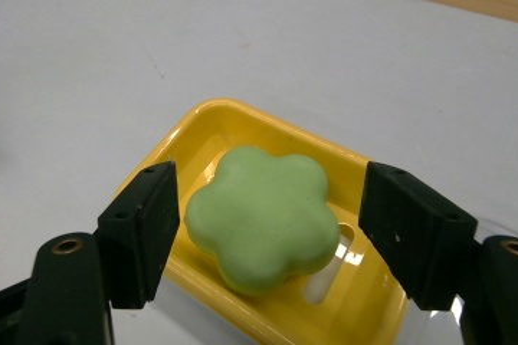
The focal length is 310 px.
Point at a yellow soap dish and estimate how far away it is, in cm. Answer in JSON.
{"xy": [354, 315], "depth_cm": 13.3}
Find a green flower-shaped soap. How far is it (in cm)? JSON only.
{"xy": [261, 219], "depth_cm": 12.3}
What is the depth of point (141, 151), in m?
0.202
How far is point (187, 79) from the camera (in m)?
0.235
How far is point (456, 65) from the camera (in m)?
0.224
